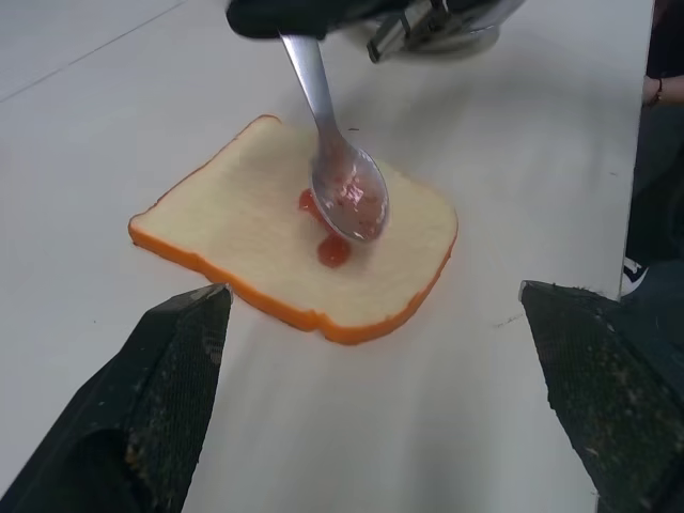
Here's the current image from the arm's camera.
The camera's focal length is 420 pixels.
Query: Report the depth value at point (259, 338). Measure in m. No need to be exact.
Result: About 0.19 metres.
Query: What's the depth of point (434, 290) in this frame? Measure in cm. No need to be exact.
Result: About 21 centimetres.
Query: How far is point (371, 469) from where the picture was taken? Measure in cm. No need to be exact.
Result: About 16 centimetres.
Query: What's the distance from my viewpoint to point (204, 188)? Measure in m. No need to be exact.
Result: About 0.24 metres.
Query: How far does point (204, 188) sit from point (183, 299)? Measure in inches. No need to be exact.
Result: About 6 inches.
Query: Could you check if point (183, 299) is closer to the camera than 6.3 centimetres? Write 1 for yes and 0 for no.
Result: 0
